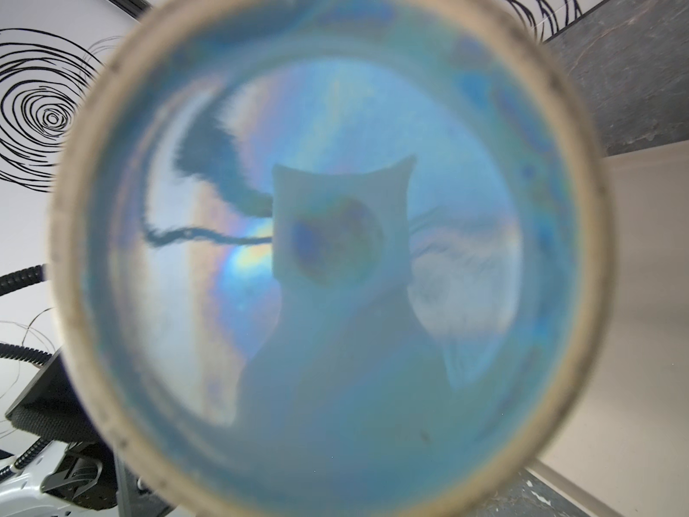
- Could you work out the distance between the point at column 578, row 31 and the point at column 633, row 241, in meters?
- Around 0.319 meters, point to point.
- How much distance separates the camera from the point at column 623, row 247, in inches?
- The depth is 10.0 inches.
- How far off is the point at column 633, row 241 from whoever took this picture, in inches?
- 9.8 inches, roughly.
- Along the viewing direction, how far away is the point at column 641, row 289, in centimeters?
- I'd say 23.3 centimeters.
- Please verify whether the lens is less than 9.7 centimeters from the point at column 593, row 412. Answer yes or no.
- no
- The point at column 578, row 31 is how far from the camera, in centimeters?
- Estimated at 40.0 centimeters.
